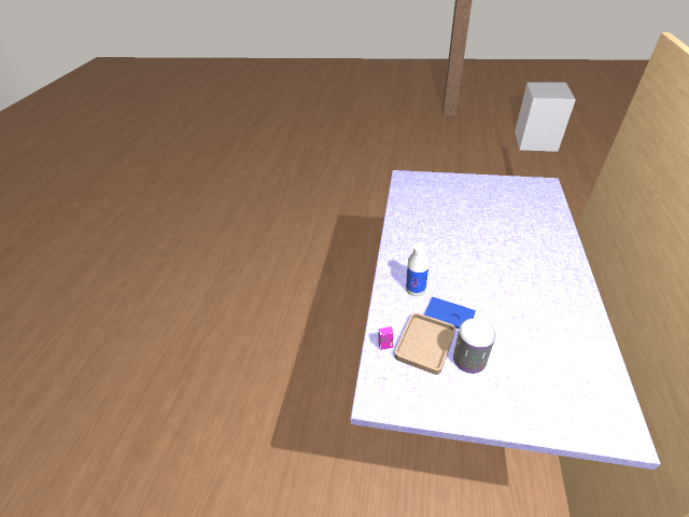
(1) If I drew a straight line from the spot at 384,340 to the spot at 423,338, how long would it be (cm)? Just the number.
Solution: 10
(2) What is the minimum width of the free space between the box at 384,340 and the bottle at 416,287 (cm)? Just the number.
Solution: 16
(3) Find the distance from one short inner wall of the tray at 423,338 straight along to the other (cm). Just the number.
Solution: 13
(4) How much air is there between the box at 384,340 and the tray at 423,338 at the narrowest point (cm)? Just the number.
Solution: 1
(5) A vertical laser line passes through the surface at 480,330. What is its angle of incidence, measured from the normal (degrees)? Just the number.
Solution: 0
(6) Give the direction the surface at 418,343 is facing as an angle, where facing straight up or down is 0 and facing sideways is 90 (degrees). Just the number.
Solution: 0
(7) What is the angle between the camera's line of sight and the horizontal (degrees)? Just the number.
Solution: 44
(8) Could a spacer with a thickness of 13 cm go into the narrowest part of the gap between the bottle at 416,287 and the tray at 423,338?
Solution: no
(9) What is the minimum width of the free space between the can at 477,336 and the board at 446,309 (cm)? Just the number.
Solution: 4
